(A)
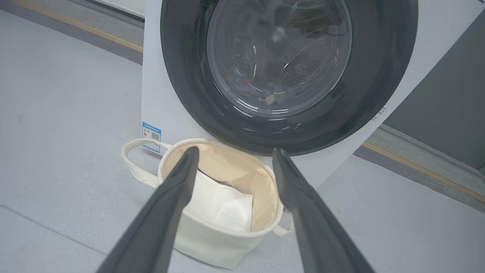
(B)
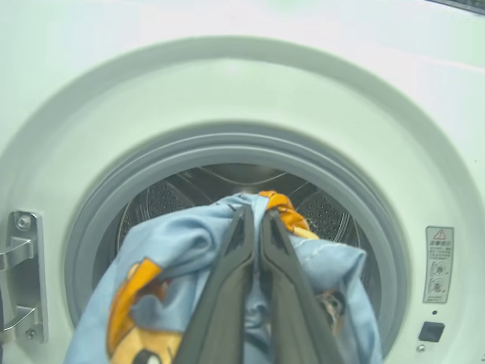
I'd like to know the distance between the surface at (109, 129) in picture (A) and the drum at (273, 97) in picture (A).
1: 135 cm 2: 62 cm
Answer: 2
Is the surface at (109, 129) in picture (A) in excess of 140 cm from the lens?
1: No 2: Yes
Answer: 1
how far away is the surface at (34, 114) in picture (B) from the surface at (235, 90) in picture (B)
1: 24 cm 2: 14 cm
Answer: 2
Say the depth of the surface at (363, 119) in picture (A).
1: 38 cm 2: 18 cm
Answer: 1
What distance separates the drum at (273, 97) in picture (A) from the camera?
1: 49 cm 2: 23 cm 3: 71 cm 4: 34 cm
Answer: 1
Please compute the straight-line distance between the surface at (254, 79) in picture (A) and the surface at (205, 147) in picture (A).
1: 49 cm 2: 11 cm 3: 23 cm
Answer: 3
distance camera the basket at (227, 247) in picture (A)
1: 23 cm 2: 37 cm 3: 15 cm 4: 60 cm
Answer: 2
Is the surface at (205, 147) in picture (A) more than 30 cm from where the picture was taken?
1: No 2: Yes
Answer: 2
